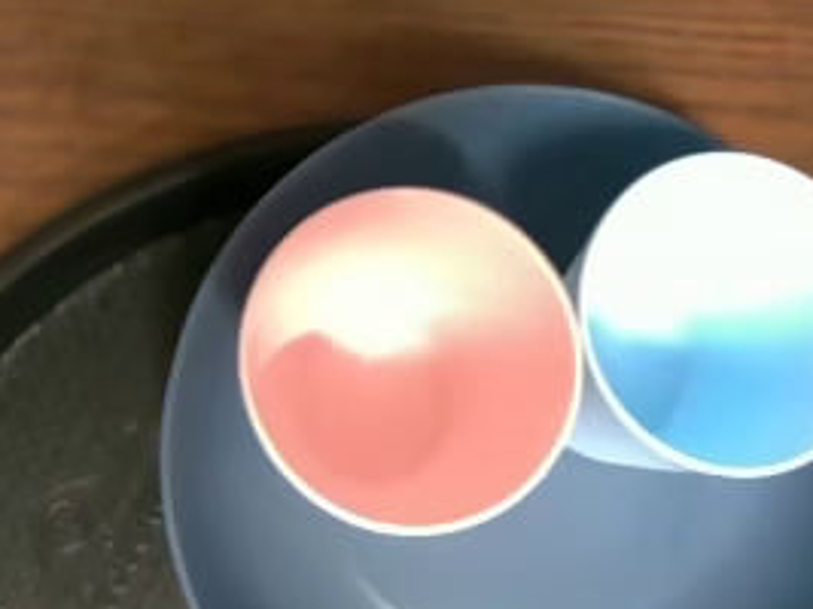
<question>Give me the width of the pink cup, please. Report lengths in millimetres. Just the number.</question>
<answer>75</answer>
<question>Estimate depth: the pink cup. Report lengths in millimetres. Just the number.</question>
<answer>238</answer>
